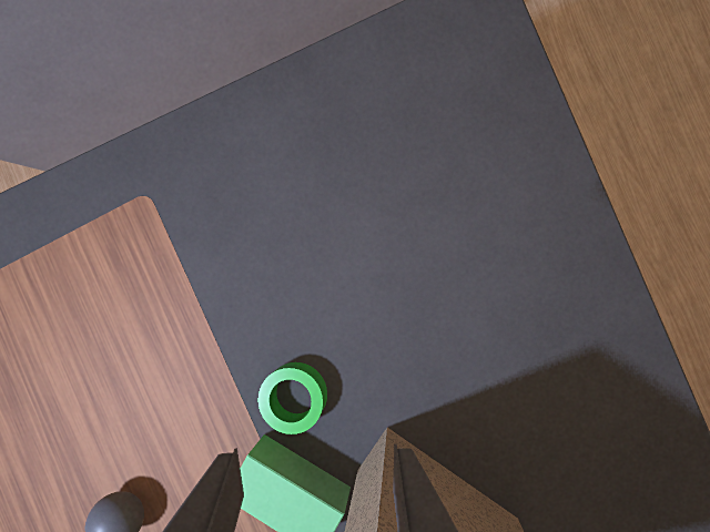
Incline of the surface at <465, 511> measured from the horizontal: 90°
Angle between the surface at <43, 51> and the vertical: 0°
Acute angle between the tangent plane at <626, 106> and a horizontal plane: 0°
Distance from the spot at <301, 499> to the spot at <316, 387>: 7.5 cm
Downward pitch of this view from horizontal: 84°
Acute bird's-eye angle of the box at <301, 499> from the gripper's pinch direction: 30°
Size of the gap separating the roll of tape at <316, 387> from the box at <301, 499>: 1.7 cm
